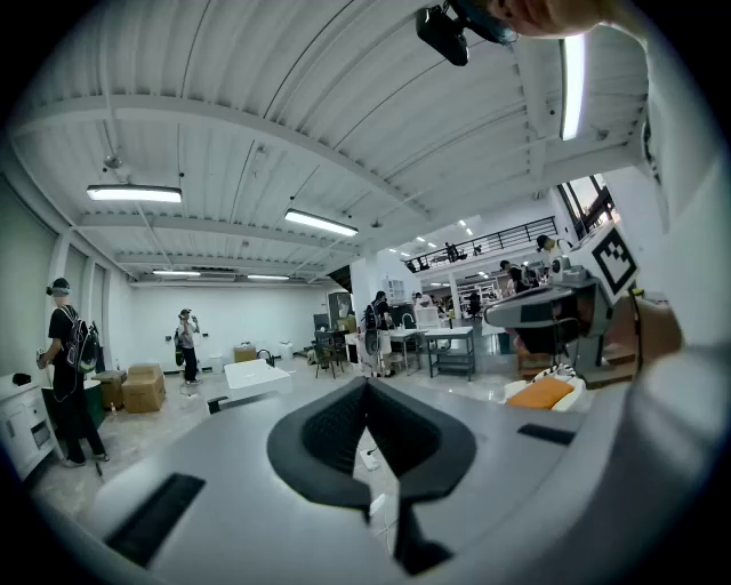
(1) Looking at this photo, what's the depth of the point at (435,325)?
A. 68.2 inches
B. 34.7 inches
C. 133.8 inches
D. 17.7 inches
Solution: C. 133.8 inches
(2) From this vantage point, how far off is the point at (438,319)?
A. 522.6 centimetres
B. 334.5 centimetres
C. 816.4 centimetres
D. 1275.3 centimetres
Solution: B. 334.5 centimetres
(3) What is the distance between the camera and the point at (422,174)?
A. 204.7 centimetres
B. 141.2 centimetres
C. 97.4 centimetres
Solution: A. 204.7 centimetres
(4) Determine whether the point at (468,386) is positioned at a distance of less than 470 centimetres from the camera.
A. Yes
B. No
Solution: A. Yes
